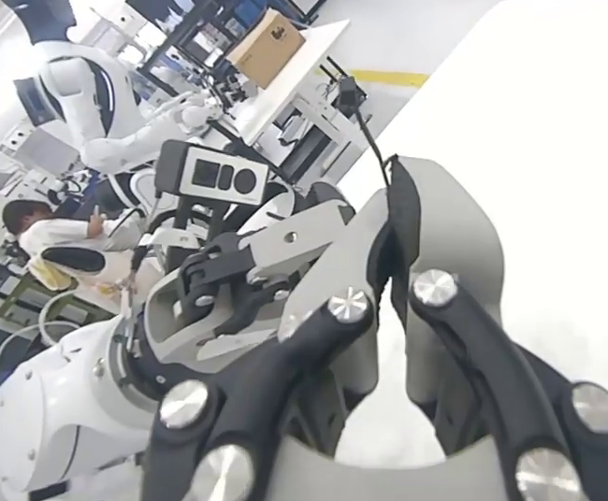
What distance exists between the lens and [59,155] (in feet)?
16.451

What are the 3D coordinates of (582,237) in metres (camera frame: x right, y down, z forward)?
(0.213, -0.009, 0.282)

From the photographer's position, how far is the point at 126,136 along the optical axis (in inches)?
58.02

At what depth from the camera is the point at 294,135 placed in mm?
2734

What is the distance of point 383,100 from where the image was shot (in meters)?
2.127

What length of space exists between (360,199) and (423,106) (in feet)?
0.556

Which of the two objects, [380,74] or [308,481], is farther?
[380,74]

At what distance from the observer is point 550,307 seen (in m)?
0.280

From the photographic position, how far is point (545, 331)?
275 millimetres

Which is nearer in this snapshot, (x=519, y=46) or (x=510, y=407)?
(x=510, y=407)

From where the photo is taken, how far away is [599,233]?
27.3 centimetres

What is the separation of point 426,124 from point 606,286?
1.168 ft

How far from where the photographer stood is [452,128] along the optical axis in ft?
1.604

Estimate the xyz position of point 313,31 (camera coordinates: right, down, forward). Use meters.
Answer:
(0.059, -0.935, 1.706)

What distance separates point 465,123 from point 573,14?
7.15 inches

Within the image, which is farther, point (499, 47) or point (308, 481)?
point (499, 47)

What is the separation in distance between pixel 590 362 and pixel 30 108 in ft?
5.825

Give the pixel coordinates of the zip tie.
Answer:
(370,141)
